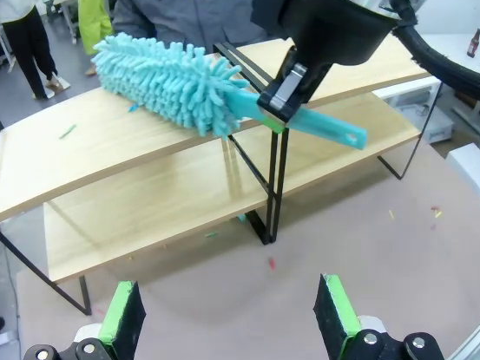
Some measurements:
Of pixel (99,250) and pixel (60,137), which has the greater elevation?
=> pixel (60,137)
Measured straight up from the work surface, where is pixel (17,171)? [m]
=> 0.336
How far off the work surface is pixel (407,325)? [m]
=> 0.000
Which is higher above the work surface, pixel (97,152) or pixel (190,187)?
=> pixel (97,152)
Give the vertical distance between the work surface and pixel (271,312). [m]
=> 0.000
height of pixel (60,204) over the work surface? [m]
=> 0.154
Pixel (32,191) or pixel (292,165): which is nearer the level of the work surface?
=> pixel (292,165)
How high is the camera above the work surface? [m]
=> 0.591
